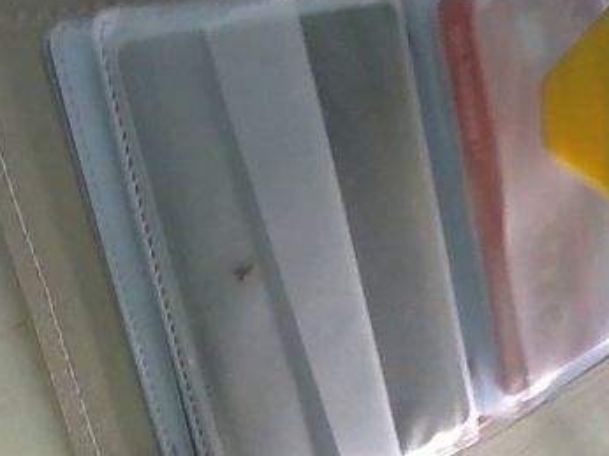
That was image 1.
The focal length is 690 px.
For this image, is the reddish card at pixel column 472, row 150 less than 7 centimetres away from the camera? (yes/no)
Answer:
no
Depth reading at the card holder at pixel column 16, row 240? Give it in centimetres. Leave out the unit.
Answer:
10.6
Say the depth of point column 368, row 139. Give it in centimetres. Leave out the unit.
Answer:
13.0
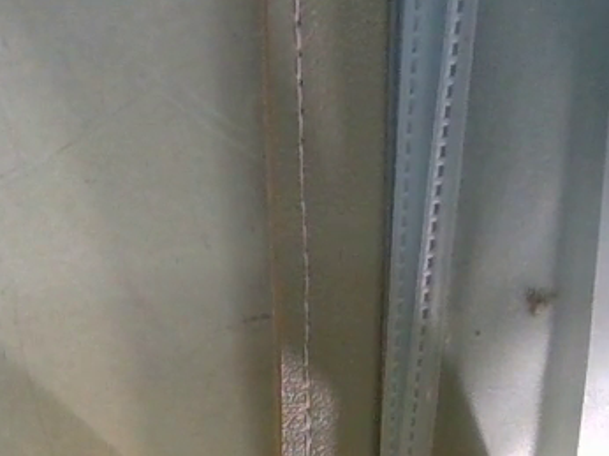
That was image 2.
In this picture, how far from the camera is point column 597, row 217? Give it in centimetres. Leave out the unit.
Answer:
8.4
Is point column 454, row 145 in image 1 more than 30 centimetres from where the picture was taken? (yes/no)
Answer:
no
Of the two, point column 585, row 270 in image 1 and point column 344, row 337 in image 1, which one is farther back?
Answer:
point column 585, row 270 in image 1
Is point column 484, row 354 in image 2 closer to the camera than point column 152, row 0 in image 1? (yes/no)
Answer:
yes
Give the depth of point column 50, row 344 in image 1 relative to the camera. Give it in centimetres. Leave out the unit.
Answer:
10.8
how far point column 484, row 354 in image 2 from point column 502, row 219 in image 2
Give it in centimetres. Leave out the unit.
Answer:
1.7
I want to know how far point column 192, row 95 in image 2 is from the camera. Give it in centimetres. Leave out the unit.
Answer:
7.7
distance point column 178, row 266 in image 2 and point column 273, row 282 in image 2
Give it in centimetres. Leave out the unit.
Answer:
1.1
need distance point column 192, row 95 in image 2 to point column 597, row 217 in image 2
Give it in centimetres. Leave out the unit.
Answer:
5.0
